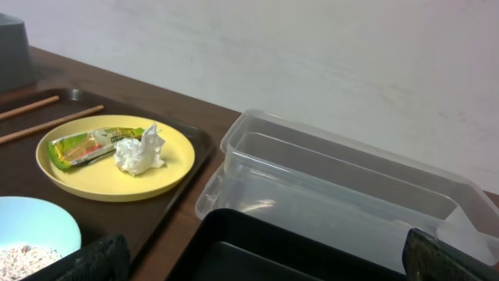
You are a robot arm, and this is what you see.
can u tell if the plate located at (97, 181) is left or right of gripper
Left
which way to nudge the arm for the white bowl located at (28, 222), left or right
Left
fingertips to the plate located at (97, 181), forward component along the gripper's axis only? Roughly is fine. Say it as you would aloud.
Twenty-one centimetres
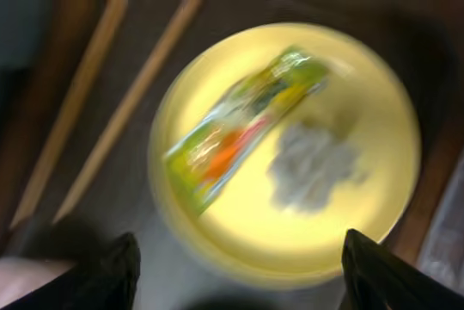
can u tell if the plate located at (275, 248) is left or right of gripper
Right
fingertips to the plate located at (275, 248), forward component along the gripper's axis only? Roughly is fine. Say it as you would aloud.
Nine centimetres
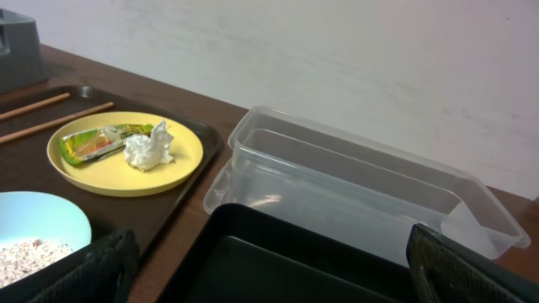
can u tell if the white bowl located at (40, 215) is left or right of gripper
Left
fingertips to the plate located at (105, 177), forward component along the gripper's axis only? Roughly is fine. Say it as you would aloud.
Twenty-one centimetres
